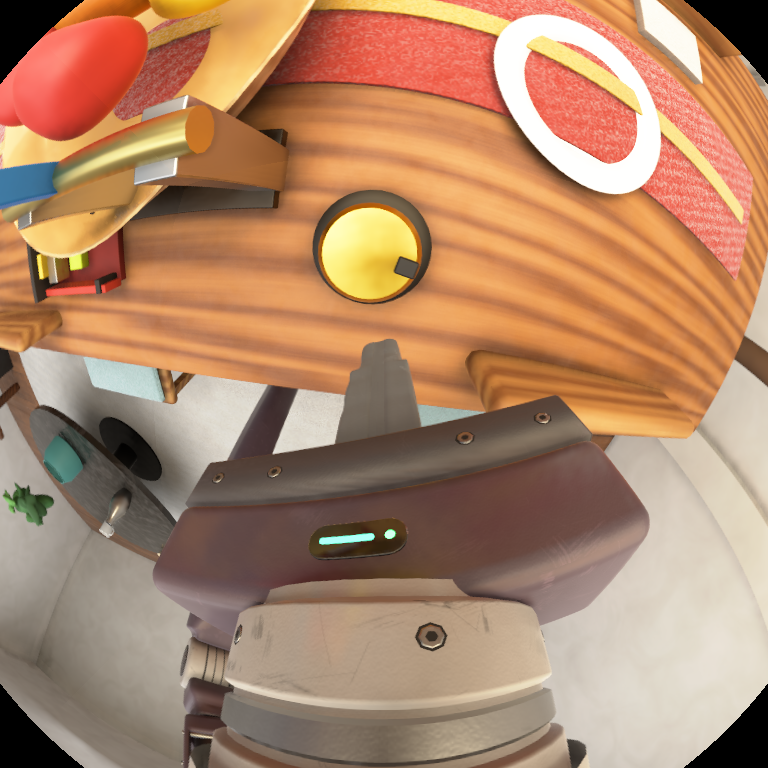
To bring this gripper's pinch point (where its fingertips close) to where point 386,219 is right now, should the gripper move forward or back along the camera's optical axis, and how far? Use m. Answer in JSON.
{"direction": "forward", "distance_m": 0.038}

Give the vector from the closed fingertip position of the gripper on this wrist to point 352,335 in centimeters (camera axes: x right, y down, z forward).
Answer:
(-3.8, -4.3, 17.0)

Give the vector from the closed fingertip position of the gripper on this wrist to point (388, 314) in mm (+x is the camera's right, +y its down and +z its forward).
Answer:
(6, -66, 155)

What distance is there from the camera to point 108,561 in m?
2.66

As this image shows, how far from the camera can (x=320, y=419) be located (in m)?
1.38

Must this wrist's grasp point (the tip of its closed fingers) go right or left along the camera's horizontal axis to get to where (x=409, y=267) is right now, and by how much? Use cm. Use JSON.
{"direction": "right", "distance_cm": 2.2}

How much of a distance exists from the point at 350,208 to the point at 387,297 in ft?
0.29

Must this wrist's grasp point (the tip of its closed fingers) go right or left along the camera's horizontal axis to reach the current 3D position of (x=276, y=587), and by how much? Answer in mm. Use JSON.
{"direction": "left", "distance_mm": 19}

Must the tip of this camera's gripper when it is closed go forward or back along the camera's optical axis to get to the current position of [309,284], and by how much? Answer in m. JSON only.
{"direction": "forward", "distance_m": 0.134}

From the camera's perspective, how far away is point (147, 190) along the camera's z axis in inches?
7.89

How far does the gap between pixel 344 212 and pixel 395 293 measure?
8.8 cm

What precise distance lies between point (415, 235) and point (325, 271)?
0.09m

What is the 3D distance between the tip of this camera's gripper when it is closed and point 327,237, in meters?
0.13

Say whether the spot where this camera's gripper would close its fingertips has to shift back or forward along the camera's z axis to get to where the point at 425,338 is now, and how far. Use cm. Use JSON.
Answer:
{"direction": "forward", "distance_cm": 17.2}

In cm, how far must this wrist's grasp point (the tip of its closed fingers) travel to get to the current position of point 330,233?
13.1

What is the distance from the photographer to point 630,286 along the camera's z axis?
30.4 centimetres

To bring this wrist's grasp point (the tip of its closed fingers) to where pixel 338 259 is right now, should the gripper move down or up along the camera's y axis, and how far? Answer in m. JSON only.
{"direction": "up", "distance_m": 0.094}

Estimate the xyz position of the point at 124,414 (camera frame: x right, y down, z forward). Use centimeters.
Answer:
(-170.6, 20.0, 139.2)

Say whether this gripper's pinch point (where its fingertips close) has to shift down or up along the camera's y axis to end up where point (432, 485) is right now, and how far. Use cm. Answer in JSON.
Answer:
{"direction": "down", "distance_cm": 3.7}

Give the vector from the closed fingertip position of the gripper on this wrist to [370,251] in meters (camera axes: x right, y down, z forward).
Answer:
(-0.012, -0.099, 0.054)
